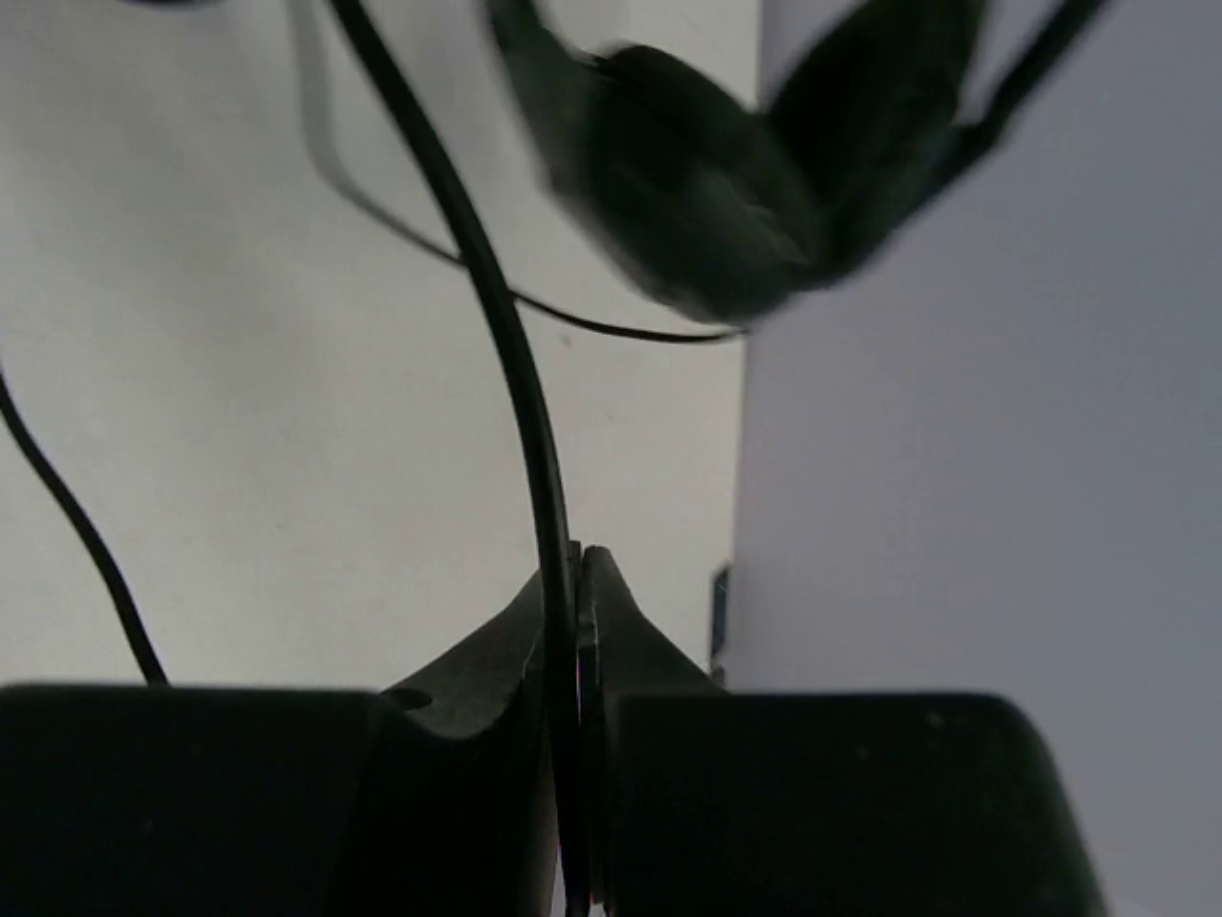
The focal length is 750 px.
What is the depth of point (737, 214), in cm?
19.7
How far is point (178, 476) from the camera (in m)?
0.29
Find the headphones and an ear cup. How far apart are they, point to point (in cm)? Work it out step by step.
Headphones: pixel (728, 209), depth ≈ 19.4 cm
Ear cup: pixel (863, 113), depth ≈ 21.4 cm
Gap across the image ≈ 5.5 cm
Depth gap = 21.4 - 19.4 = 2.0 cm
Straight-line distance = √(gap across the image² + depth gap²) = √(5.5² + 2.0²) = 5.9 cm
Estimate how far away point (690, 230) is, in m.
0.20
